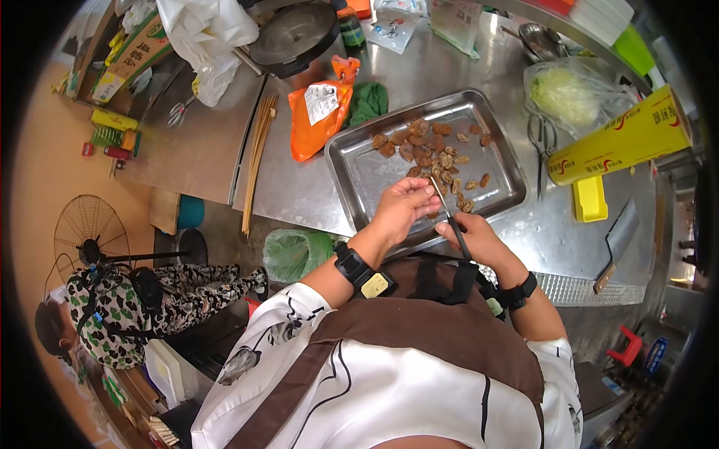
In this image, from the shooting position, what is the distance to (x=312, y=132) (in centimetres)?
48.2

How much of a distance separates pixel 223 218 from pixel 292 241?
2.221 ft

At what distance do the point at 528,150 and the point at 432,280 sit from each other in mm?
415

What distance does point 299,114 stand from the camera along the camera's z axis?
1.620 ft

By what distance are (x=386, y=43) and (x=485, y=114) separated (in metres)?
0.337

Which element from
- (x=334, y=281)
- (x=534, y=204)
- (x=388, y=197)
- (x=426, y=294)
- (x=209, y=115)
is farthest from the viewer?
(x=209, y=115)

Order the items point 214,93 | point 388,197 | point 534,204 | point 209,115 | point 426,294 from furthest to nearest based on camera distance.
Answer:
point 209,115
point 214,93
point 534,204
point 388,197
point 426,294

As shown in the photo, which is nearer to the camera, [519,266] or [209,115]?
[519,266]

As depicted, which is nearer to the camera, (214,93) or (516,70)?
(516,70)

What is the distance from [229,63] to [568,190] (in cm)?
107.5

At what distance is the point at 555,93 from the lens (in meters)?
0.320

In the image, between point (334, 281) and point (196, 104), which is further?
point (196, 104)

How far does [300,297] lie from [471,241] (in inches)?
10.29

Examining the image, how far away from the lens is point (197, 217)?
1.517m

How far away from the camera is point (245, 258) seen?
1.466 metres

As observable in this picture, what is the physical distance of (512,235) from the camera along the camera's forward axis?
0.440 m

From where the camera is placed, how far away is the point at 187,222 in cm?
151.8

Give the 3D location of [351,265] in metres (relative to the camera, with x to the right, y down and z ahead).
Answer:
(-0.015, 0.068, 0.323)

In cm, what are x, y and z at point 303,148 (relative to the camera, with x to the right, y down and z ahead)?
(-13.7, -16.2, 51.8)

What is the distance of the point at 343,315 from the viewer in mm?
215

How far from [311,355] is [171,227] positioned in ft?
5.294

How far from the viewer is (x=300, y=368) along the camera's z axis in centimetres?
15.9

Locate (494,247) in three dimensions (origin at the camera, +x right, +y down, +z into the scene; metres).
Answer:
(0.198, 0.046, 0.301)
